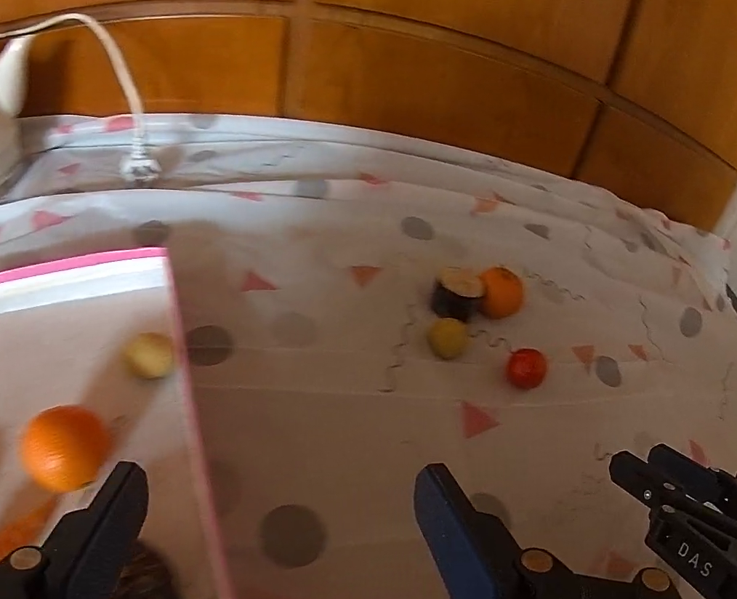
Okay, the spot at 47,111 versus the spot at 488,344: which one's closer to the camera? -> The spot at 488,344.
Okay, the spot at 139,419 versus the spot at 427,315: which one's closer to the camera? -> The spot at 139,419.
Okay, the spot at 429,273 versus the spot at 162,304: which one's closer to the camera? -> The spot at 162,304.
How distant is the spot at 162,304 from the spot at 427,315, in inches? -> 7.1 in.
Tell me the distance between the camera and the spot at 84,441. In inches, please. -> 5.9 in.
What is the distance between the spot at 139,419 and the spot at 84,441, measured point to point, in inches? -> 1.8 in.
